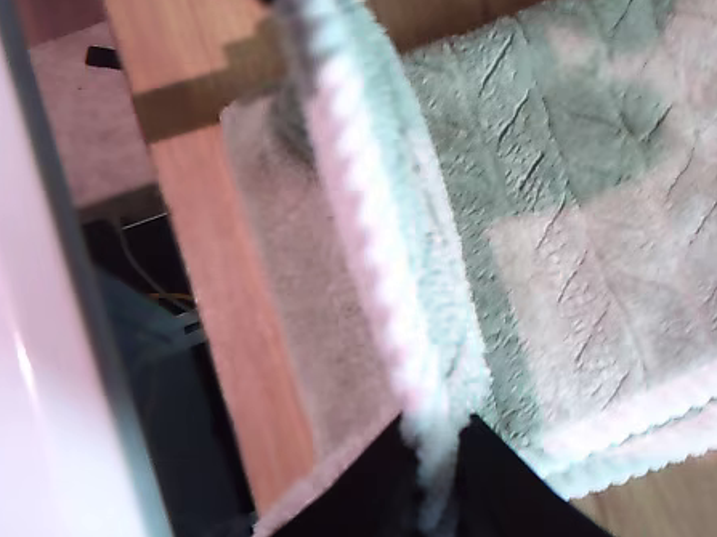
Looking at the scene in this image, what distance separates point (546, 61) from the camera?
0.727 feet

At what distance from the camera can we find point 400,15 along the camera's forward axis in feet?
0.759

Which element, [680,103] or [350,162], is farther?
[680,103]

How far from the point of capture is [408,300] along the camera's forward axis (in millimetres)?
110

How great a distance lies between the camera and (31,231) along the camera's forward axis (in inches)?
9.11

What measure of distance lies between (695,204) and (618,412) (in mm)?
67

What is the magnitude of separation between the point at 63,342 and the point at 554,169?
0.156 metres

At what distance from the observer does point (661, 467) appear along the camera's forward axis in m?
0.201

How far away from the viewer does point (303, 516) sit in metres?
0.090

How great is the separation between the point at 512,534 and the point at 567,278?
137mm

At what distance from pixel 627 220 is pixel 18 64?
0.650 feet

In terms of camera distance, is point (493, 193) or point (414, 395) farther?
point (493, 193)

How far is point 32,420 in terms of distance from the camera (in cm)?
22.0

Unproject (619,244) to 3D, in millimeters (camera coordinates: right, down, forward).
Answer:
(78, -7, 210)

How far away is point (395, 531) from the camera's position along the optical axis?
91 millimetres

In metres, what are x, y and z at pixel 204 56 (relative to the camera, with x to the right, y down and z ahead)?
(-0.048, -0.067, 0.236)

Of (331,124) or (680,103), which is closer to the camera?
(331,124)
